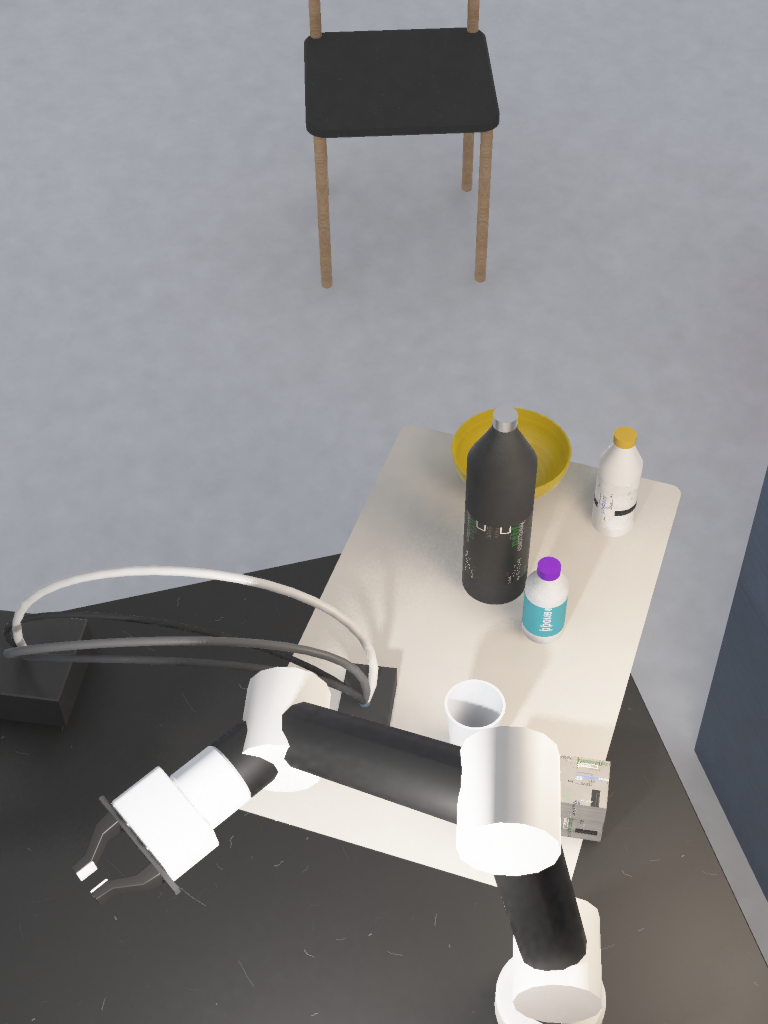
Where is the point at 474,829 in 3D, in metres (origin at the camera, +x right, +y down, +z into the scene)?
(0.076, 0.268, 1.249)

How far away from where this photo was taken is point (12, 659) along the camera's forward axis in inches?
73.25

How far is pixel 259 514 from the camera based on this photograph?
10.318 feet

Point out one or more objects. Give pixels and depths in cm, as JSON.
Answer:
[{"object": "cup", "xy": [472, 709], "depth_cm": 181.2}]

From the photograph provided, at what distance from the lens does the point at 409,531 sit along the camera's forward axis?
6.817 feet

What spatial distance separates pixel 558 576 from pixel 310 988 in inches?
23.12

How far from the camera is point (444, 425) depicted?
3.322 metres

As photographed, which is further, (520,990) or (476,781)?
(520,990)

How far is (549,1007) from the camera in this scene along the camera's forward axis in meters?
1.494

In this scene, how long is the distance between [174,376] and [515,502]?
1753 mm

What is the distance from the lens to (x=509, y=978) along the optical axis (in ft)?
5.232

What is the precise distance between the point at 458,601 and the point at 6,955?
2.382 ft

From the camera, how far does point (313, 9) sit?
138.39 inches

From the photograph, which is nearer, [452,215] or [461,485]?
[461,485]

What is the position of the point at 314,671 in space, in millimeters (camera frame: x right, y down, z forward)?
(-85, 194, 1800)

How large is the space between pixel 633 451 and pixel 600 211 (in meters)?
2.024

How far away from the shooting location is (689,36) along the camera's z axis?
443.9 cm

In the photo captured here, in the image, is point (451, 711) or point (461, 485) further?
point (461, 485)
